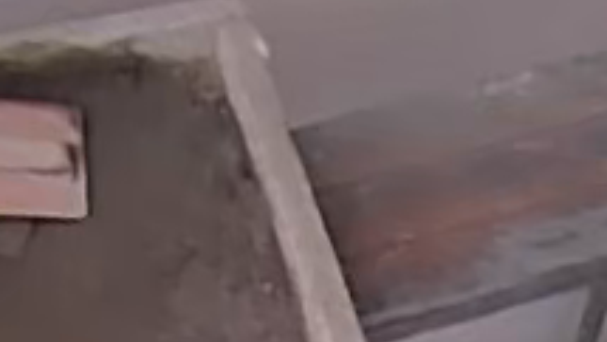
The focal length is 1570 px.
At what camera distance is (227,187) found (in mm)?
1803

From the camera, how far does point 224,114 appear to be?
1.849 metres

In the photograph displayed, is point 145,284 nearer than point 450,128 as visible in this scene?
Yes

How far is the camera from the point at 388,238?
6.028ft

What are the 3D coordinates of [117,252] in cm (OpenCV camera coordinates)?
(-20.8, 9.2, 174.5)

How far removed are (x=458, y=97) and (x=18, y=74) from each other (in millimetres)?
553

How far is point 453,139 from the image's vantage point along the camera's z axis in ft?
6.288

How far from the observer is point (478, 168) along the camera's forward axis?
6.151 feet

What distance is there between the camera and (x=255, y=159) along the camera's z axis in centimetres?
182.1

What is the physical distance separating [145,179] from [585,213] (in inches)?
21.01

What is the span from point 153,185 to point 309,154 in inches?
7.81

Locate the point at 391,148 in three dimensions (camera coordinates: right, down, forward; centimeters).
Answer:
(10.5, -2.7, 189.4)

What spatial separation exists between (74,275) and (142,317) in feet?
0.300

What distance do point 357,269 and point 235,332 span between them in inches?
7.96

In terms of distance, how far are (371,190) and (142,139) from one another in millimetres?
275

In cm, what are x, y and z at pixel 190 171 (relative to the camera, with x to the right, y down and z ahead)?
(-13.1, 0.0, 181.1)

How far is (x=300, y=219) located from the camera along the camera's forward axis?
1.790 m

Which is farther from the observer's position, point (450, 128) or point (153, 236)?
point (450, 128)

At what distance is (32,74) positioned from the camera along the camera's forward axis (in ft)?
6.105

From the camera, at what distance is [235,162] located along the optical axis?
1.828m
